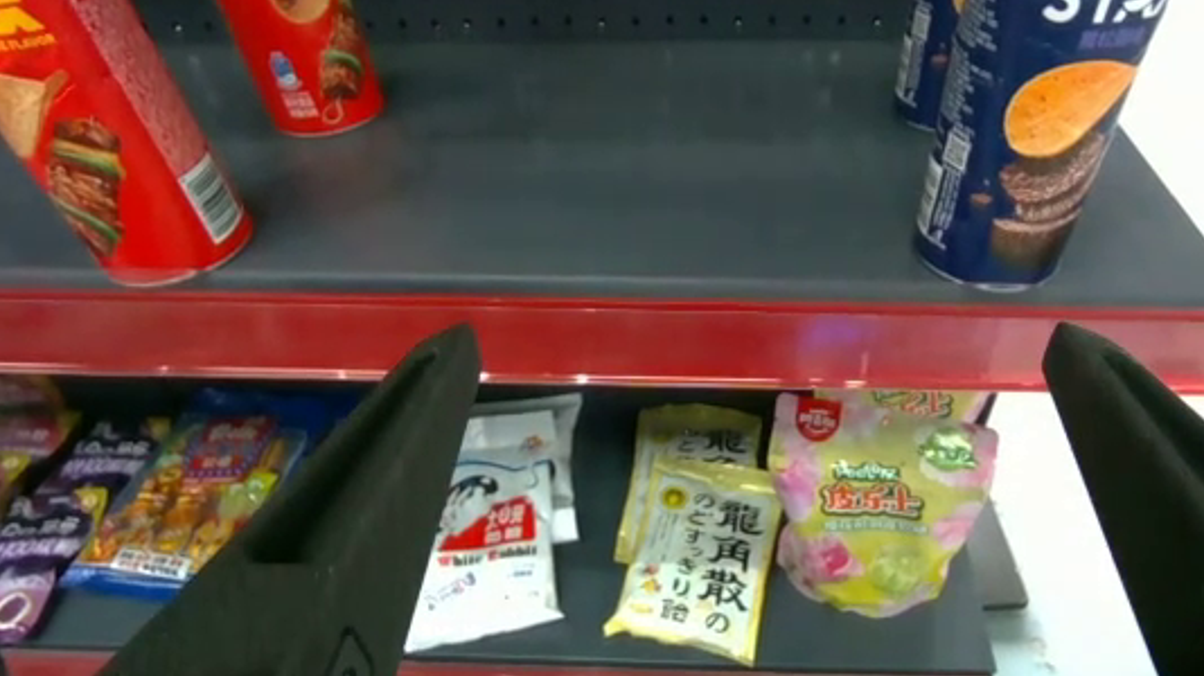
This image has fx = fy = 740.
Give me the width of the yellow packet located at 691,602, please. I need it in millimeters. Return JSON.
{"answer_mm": 121}
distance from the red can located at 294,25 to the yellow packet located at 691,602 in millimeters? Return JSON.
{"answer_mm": 521}
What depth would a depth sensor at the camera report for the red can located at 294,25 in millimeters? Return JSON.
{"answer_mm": 403}
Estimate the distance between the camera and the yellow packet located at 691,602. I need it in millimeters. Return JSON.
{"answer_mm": 665}
